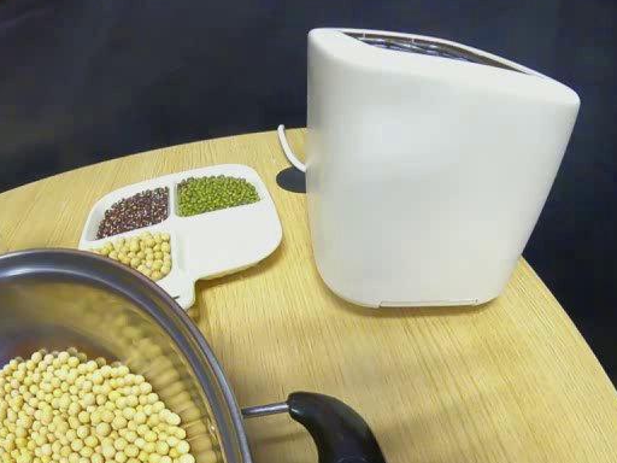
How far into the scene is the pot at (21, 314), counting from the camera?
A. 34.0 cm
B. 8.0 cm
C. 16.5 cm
C
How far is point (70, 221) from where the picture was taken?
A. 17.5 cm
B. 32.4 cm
B
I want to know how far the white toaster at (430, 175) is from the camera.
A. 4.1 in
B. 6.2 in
B
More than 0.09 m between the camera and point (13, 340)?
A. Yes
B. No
A
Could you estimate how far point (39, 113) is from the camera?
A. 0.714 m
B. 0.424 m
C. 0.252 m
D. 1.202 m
B
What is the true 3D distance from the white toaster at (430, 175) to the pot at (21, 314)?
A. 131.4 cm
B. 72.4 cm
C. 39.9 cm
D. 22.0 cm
D
